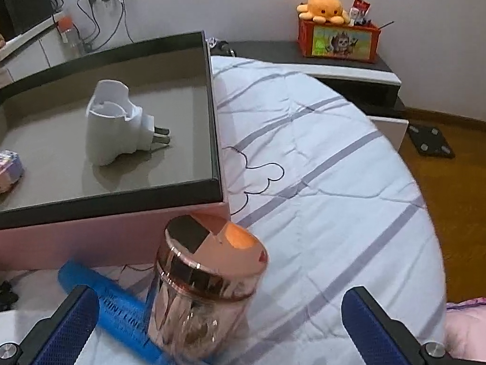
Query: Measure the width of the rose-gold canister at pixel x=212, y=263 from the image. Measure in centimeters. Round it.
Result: Maybe 4 cm.
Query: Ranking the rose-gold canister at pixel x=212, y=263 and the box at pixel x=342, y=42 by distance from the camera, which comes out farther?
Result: That's the box.
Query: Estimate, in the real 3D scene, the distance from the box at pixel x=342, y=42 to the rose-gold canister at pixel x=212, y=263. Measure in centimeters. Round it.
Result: About 119 cm.
